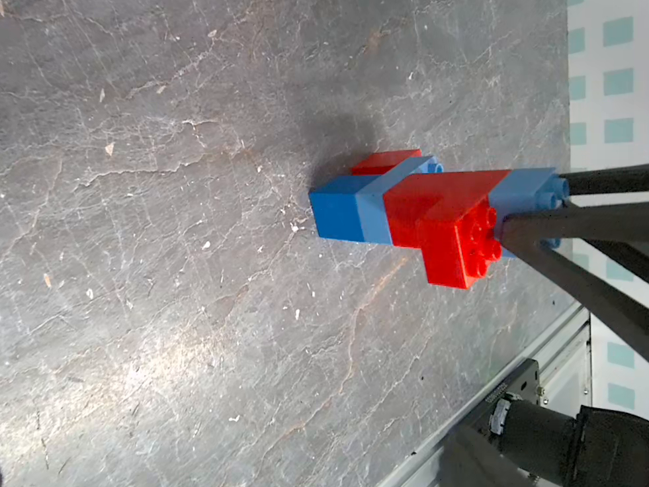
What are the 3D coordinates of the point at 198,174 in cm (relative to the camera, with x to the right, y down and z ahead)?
(-7.1, -3.6, 23.7)

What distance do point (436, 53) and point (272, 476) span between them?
13.75 inches

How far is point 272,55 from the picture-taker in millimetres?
273

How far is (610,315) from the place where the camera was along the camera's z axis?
223mm

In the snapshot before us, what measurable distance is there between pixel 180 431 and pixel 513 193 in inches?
8.20

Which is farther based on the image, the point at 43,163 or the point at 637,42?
the point at 637,42

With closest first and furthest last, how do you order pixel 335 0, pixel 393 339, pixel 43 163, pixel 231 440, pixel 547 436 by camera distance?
pixel 43 163
pixel 231 440
pixel 335 0
pixel 393 339
pixel 547 436

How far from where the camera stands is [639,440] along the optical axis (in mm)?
473

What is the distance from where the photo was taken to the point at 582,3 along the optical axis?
697mm

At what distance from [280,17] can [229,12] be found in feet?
0.137

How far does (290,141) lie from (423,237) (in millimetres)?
100

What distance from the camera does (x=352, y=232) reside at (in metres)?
0.299

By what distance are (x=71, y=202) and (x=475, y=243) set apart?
0.640ft

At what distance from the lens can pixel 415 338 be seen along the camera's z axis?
1.387 ft

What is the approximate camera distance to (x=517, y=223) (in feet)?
0.777

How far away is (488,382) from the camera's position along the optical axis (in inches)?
21.27

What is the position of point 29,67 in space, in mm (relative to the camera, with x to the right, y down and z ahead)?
(-127, -72, 164)

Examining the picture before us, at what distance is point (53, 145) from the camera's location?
17.5 centimetres

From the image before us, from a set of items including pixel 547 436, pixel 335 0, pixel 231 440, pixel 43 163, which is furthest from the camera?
pixel 547 436

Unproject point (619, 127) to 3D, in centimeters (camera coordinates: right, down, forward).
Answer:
(38.3, -15.2, 71.3)

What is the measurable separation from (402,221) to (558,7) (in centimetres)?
51.2

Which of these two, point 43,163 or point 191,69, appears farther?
point 191,69

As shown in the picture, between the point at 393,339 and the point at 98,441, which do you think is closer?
the point at 98,441
